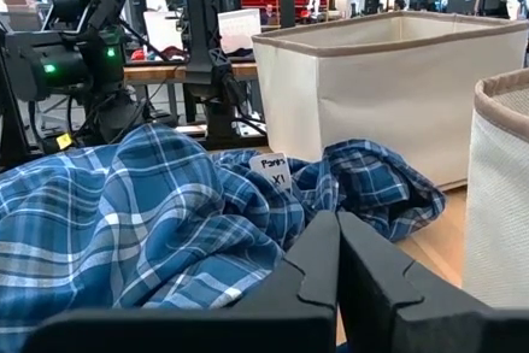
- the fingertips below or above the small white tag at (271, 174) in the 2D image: Below
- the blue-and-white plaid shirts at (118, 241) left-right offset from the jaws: Left: 10.1 cm
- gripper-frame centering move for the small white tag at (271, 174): Left: 3.6 cm, down: 6.9 cm
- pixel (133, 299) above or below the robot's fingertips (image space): Below
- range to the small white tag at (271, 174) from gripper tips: 23.8 cm
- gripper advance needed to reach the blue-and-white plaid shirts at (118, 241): 7.3 cm
